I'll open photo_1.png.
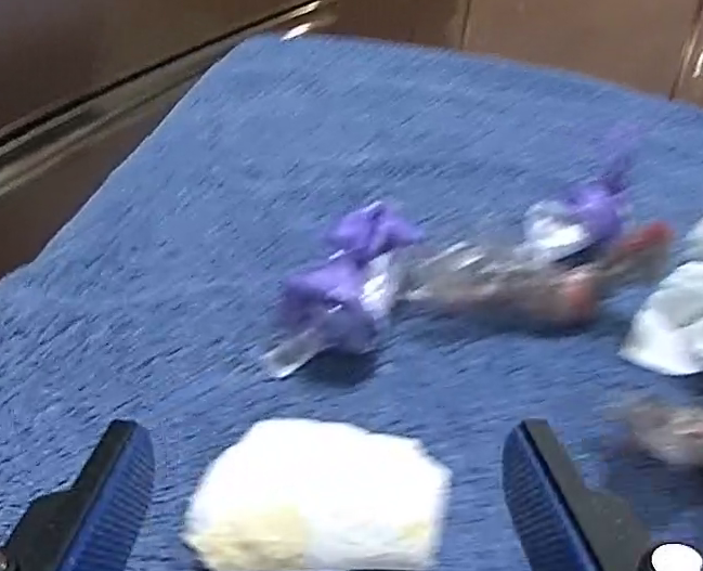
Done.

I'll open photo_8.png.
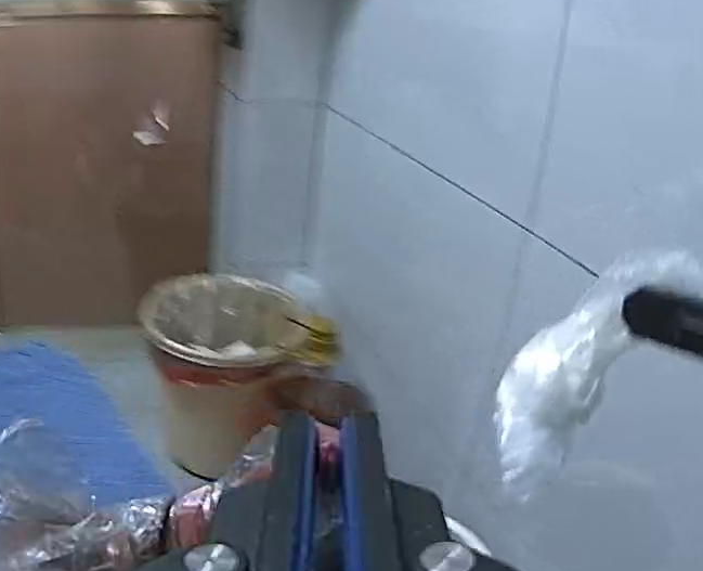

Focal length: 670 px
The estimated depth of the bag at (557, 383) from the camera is 19.6 centimetres.
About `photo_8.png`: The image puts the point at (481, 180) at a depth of 69.4 centimetres.
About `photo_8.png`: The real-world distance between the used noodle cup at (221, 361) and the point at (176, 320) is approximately 18.7 centimetres.
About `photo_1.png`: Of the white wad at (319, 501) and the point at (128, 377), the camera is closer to the white wad at (319, 501).
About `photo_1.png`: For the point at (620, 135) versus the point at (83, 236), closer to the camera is the point at (83, 236).
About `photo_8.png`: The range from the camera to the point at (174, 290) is 111.4 centimetres.
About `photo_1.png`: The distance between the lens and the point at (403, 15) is 98.2 centimetres.
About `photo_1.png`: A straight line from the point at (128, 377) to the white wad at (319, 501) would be 8.5 centimetres long.
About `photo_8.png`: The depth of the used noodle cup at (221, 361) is 95.9 centimetres.
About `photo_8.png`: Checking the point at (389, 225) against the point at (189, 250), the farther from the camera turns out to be the point at (189, 250).
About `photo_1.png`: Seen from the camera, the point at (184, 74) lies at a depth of 56.7 centimetres.
